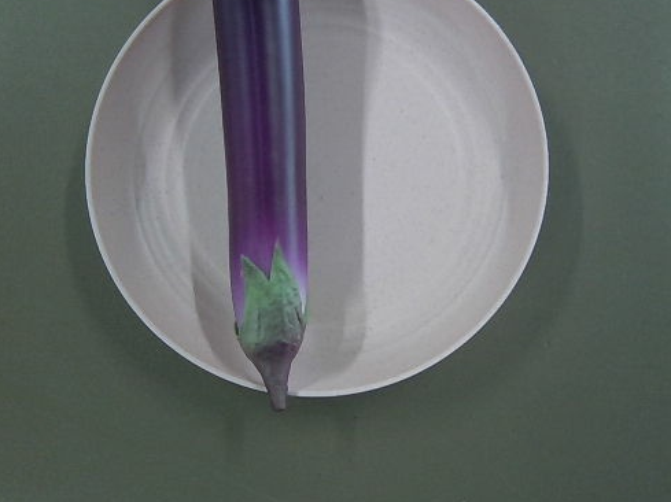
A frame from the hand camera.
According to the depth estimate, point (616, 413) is 323 mm from the camera.
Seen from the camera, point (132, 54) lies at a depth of 325 mm.
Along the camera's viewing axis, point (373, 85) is 340 mm out.
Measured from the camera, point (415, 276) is 330 mm away.
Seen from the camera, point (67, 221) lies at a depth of 347 mm.
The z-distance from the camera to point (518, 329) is 329 mm.
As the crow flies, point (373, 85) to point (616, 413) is 213 mm.
